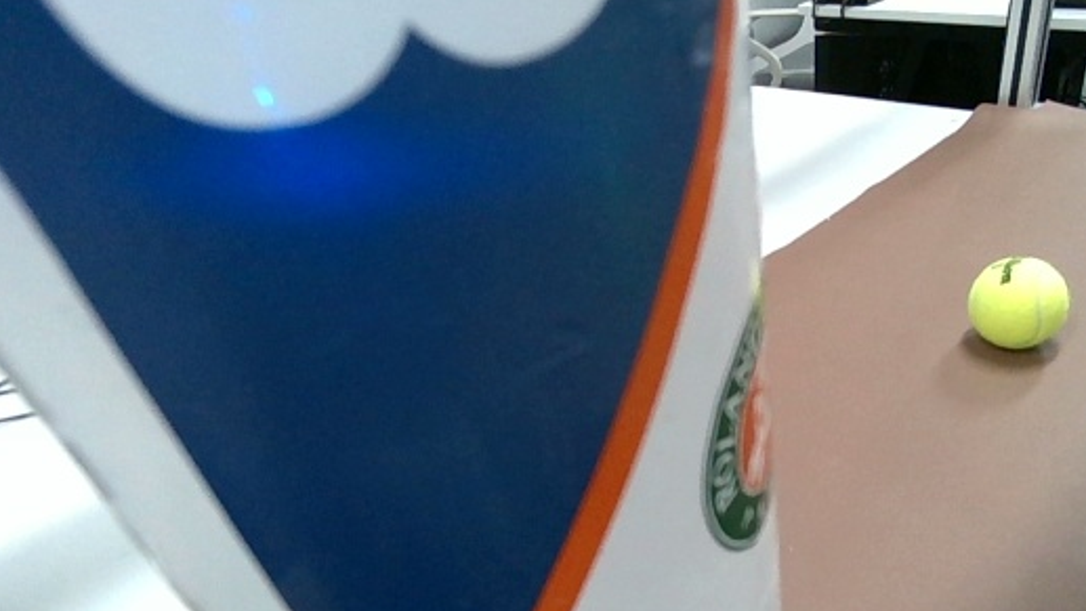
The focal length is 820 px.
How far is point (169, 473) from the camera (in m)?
0.071
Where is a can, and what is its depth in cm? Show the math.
Pixel: (456, 376)
Edges: (28, 396), (763, 396)
Size in pixels = 763 - 28 = 735 px
Actual size: about 6.9 cm
Distance = focal length * actual size / size in pixels = 820 * 6.9 / 735 = 7.7 cm
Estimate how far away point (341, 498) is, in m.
0.074
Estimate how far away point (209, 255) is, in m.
0.061
